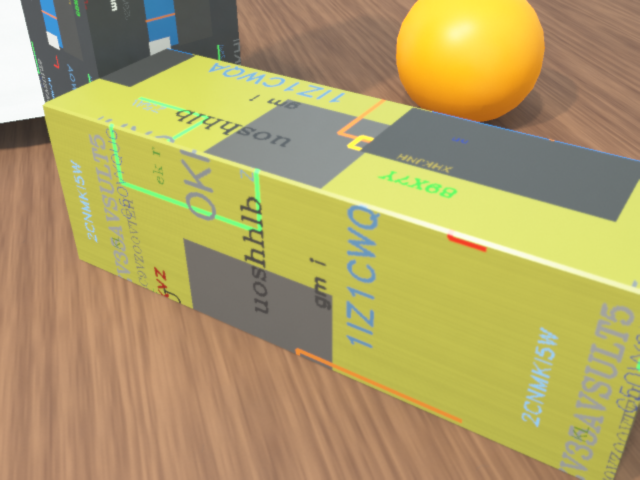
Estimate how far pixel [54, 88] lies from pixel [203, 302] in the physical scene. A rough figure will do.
14 centimetres
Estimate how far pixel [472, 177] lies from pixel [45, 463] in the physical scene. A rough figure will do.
15 centimetres
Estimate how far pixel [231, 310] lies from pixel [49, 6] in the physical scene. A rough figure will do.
16 centimetres
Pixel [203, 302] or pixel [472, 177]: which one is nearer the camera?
pixel [472, 177]
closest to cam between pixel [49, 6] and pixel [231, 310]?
pixel [231, 310]
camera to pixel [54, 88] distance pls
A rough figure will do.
34 centimetres
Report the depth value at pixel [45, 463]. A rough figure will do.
22 centimetres
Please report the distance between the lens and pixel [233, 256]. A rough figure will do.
24 centimetres
